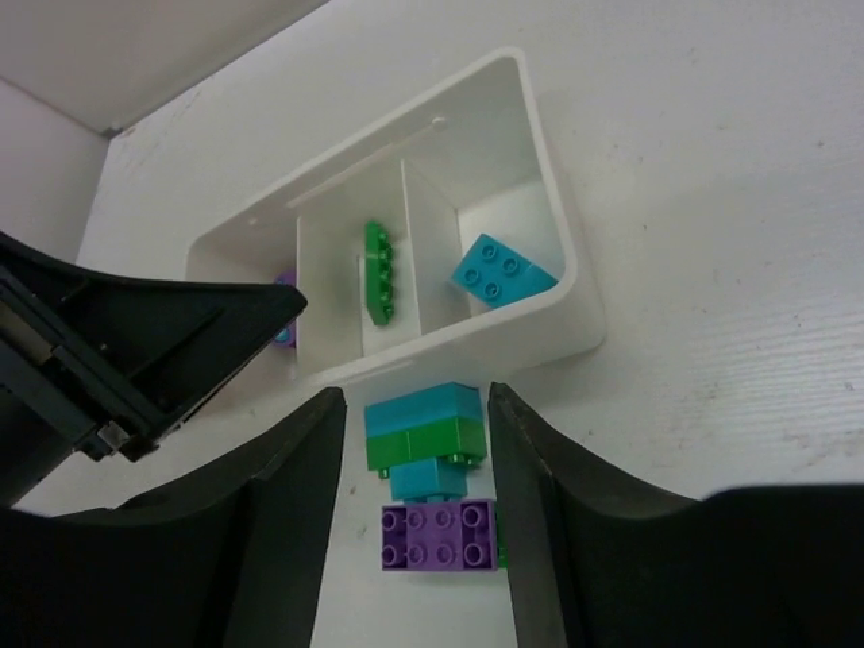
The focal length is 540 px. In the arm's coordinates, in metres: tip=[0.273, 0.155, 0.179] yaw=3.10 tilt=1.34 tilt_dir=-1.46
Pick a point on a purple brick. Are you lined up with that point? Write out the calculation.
Purple brick: at (448, 536)
Going straight down, the gripper lands at: (598, 471)
Error right in the image ≈ -0.061 m
Error up in the image ≈ -0.031 m
Image right, in the arm's axes = (cos(yaw), sin(yaw)) = (cos(3.10), sin(3.10)) = (-0.999, 0.042)
Image up, in the arm's axes = (-sin(yaw), cos(yaw)) = (-0.042, -0.999)
Move = error right × image right + error up × image up = -0.061 × (-0.999, 0.042) + (-0.031) × (-0.042, -0.999) = (0.062, 0.028) m
Goal = tip + move = (0.273, 0.155) + (0.062, 0.028) = (0.335, 0.183) m
Length of the move = √(0.062² + 0.028²) = 0.068 m
Lined up (within 0.02 m)? 0.068 ≥ 0.02, so no
